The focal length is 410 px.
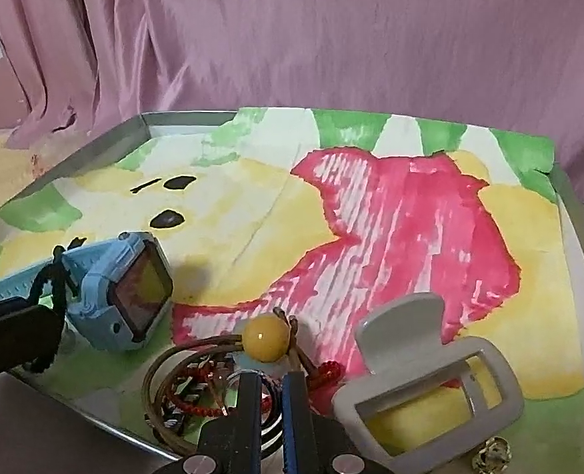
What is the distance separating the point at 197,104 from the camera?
2.713 ft

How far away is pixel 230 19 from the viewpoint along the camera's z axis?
0.803 meters

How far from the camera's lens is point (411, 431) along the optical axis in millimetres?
129

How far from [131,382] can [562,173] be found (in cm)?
28.0

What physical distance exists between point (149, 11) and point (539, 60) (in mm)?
845

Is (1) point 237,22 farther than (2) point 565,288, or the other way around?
(1) point 237,22

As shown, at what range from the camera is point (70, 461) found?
0.405 feet

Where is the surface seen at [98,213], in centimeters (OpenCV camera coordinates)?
(-13.5, -1.9, 26.5)

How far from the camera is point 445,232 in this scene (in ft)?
0.740

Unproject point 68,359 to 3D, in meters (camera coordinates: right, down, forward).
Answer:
(-0.103, 0.055, 0.162)

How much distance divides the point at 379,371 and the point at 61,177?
0.888 feet

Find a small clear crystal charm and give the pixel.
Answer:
[491,458]

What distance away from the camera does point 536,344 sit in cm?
15.8

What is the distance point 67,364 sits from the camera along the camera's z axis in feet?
0.526

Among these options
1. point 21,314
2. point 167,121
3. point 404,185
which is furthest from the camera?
point 167,121

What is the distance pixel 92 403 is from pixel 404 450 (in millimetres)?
123

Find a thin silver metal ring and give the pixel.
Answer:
(269, 409)

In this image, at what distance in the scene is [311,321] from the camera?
17.7cm

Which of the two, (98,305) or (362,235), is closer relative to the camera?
(98,305)
